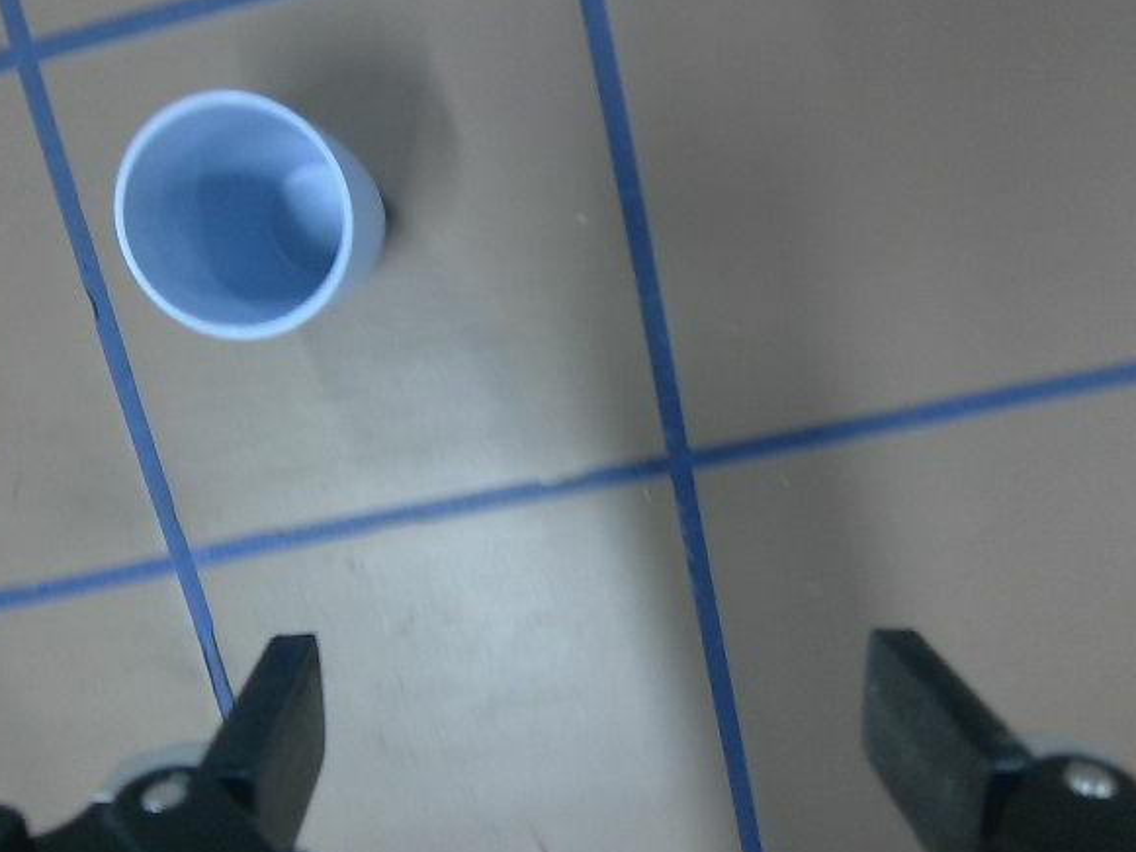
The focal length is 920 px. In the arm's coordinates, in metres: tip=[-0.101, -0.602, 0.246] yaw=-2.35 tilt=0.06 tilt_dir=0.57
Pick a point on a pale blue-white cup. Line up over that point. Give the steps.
Pale blue-white cup: at (247, 213)
Spot straight below the gripper: (596, 402)
Gap right in the image ≈ -0.142 m
Gap up in the image ≈ 0.084 m
Image right, in the arm's axes = (cos(yaw), sin(yaw)) = (cos(-2.35), sin(-2.35)) = (-0.703, -0.711)
Image up, in the arm's axes = (-sin(yaw), cos(yaw)) = (0.711, -0.703)
Move = gap right × image right + gap up × image up = -0.142 × (-0.703, -0.711) + 0.084 × (0.711, -0.703) = (0.160, 0.042) m
Target = tip + move = (-0.101, -0.602) + (0.160, 0.042) = (0.059, -0.560) m
Distance to move = √(0.160² + 0.042²) = 0.165 m
Lined up to begin with (within 0.02 m)? 0.165 ≥ 0.02, so no
